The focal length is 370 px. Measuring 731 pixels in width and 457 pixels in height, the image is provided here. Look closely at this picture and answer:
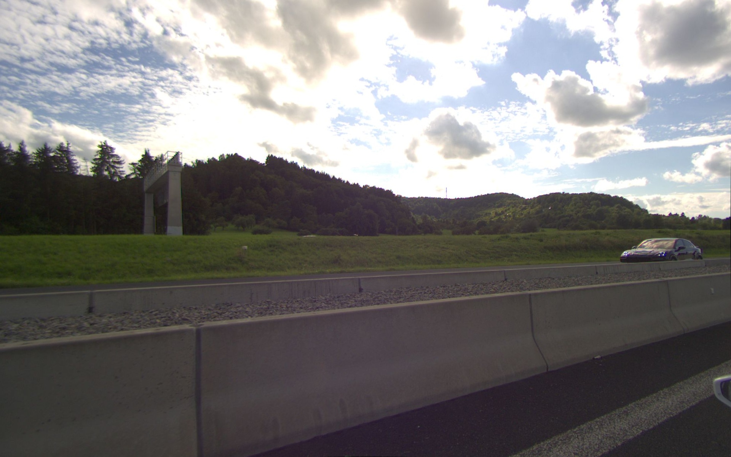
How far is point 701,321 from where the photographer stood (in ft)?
21.0

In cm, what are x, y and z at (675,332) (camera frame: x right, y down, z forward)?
(474, 150, 578)

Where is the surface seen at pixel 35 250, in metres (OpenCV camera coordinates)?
(-16.53, 0.91, 18.60)

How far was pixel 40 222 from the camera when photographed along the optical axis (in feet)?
202

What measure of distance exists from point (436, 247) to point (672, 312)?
2457cm

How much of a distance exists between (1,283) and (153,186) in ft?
115

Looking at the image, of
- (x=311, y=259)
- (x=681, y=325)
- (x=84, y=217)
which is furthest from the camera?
(x=84, y=217)

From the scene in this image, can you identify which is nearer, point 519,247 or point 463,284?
point 463,284

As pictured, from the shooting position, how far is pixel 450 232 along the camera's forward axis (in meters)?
43.8

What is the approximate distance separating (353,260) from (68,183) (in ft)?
220

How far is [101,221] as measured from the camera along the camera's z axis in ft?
238

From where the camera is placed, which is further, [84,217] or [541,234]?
[84,217]

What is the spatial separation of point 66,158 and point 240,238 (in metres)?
62.3

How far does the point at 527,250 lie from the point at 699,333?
3051cm

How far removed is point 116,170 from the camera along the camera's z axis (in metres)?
75.8

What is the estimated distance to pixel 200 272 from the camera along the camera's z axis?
17.1 metres

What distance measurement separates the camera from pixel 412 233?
132 ft

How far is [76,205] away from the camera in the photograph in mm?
67011

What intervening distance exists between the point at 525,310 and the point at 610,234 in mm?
53532

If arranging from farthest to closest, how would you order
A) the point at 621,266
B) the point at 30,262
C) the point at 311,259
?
the point at 311,259, the point at 30,262, the point at 621,266

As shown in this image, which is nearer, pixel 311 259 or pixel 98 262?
pixel 98 262

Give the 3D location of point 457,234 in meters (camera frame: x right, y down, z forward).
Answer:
(10.17, 0.28, 42.58)

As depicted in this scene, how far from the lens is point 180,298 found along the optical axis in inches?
185
